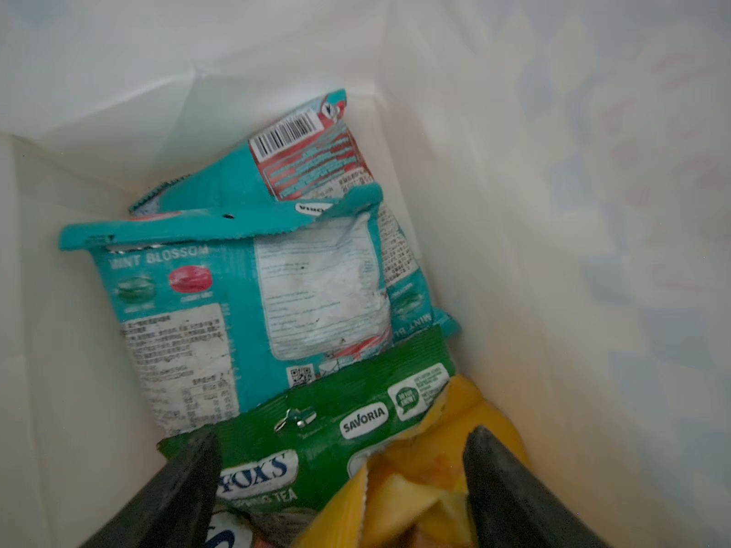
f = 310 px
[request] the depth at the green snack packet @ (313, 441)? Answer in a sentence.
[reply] The camera sees the green snack packet @ (313, 441) at a depth of 0.131 metres.
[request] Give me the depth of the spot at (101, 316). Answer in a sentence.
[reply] In this image, the depth of the spot at (101, 316) is roughly 0.126 metres.
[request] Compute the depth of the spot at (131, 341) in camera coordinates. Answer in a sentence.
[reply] The range from the camera to the spot at (131, 341) is 0.123 metres.
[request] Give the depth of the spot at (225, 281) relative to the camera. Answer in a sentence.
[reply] The spot at (225, 281) lies at roughly 0.126 metres from the camera.
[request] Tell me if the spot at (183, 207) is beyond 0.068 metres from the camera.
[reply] Yes
